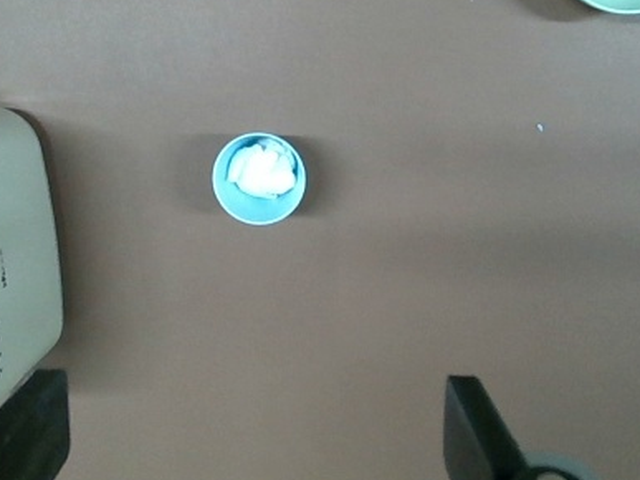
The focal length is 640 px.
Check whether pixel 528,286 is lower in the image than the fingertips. no
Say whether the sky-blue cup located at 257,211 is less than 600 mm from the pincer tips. yes
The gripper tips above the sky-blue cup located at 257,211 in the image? no
